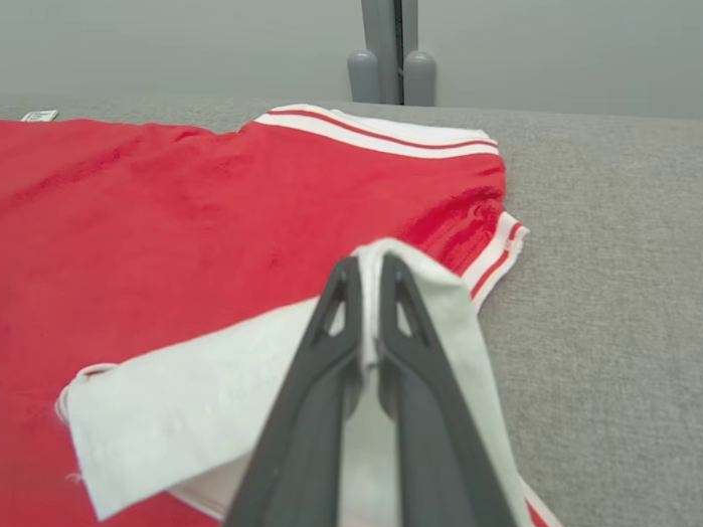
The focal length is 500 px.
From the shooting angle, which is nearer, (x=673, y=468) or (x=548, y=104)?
(x=673, y=468)

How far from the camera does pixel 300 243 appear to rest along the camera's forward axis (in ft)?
0.80

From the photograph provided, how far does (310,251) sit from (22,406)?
0.14m

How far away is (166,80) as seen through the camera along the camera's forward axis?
2.277 feet

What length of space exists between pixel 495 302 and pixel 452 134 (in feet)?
0.36

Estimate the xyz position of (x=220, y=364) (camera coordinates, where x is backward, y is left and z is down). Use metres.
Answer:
(-0.129, 0.034, 0.026)

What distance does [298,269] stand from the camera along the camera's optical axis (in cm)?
23.4

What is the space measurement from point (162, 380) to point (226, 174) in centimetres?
17.1

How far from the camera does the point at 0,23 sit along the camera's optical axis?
68.6 centimetres

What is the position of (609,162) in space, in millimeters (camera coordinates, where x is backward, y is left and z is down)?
(-274, -149, -59)

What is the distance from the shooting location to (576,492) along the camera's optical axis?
171mm

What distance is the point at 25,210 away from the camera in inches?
11.58

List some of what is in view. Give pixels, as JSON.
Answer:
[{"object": "white cloth", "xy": [217, 410]}]

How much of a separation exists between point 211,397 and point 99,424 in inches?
1.22

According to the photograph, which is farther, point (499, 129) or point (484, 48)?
point (484, 48)

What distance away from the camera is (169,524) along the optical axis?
0.18 meters

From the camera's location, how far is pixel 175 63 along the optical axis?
667mm

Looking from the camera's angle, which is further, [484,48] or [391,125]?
[484,48]
